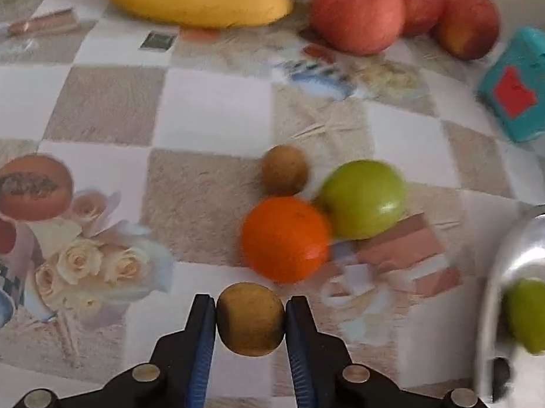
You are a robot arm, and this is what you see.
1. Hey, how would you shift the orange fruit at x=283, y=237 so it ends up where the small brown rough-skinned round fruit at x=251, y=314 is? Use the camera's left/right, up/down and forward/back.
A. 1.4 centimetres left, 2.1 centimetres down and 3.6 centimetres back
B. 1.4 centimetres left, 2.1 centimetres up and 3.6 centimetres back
A.
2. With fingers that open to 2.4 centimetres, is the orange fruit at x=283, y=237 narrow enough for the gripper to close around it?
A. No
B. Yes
A.
